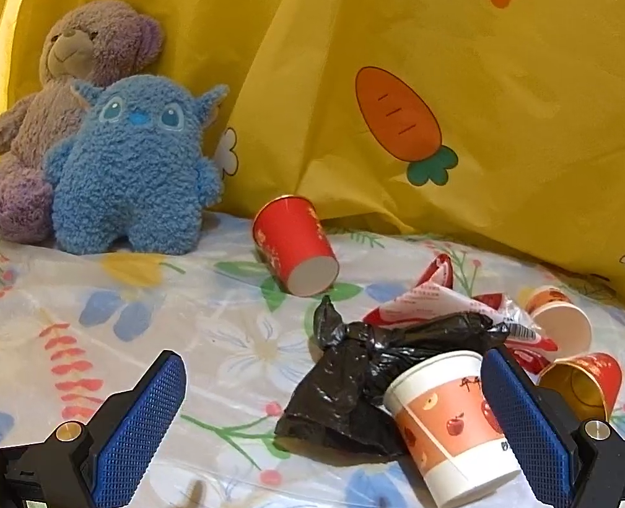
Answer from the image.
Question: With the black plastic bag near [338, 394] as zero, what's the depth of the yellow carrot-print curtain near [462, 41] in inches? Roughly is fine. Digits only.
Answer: 6

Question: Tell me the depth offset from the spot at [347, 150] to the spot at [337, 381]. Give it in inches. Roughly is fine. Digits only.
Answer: -9

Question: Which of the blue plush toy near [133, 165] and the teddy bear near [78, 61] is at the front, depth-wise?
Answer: blue plush toy

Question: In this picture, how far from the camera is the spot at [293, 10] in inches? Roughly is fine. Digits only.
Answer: 12

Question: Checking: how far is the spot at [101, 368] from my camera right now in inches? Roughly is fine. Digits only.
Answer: 9

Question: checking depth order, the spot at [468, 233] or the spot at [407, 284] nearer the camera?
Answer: spot at [407, 284]

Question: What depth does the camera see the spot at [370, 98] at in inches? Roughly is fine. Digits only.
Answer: 16

